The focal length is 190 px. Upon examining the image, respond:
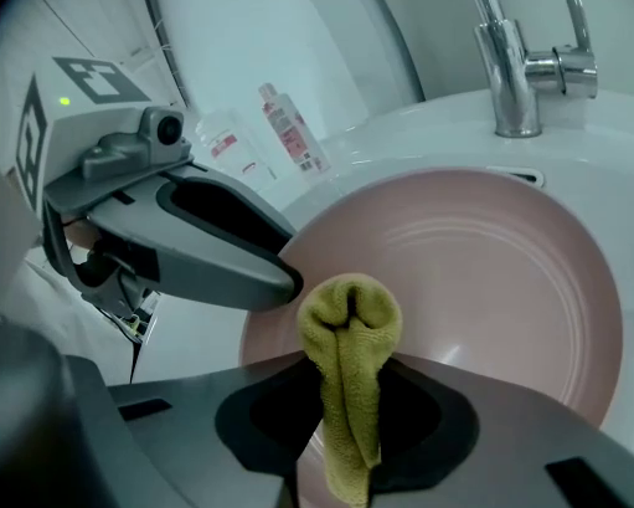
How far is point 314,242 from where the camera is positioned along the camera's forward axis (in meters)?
0.098

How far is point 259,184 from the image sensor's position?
1.362 meters

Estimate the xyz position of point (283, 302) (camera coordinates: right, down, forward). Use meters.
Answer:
(-0.017, 0.023, 0.090)

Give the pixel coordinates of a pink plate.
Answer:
(498, 296)

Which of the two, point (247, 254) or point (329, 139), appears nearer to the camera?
point (247, 254)

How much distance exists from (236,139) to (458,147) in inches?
56.78

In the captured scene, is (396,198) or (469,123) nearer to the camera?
(396,198)

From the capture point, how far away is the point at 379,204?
9.1cm

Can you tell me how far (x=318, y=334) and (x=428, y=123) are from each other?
11.82 inches

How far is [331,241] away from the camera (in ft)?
0.322

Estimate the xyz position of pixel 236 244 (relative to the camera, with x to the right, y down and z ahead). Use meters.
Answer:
(-0.035, -0.004, 0.081)

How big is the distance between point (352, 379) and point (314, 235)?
0.229 ft

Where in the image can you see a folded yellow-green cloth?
(350, 347)

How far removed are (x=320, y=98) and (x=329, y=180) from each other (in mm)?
240

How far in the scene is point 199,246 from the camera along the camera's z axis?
0.069 meters

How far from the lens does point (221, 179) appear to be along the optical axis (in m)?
0.123

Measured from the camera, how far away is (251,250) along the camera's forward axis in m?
0.085

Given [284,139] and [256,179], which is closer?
[284,139]

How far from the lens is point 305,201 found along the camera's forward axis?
0.340 m
